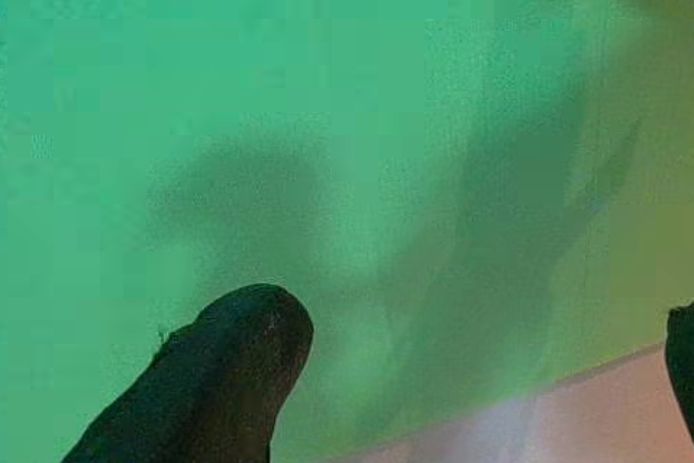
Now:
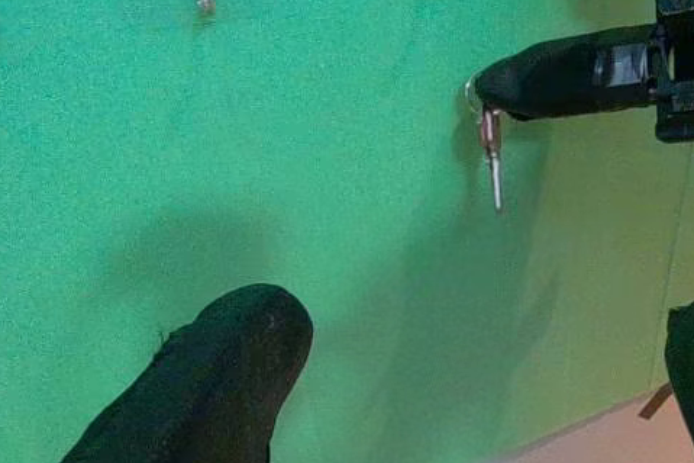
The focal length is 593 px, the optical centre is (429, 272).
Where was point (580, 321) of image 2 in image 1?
[661, 241]
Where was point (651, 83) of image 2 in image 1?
moved
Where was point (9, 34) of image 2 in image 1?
out of view
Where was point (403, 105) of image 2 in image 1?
out of view
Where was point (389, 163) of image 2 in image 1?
[472, 59]
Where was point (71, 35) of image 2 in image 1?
out of view
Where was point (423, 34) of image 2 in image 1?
out of view
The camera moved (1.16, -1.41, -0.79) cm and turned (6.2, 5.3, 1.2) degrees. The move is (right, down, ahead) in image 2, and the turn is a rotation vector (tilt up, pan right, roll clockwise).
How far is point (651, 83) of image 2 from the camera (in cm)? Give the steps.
Same point in image 1: it moved, so can't triangulate
Depth: about 21.5 cm
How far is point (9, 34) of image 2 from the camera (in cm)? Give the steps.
Same point in image 1: out of view, so can't triangulate
Depth: about 19.1 cm
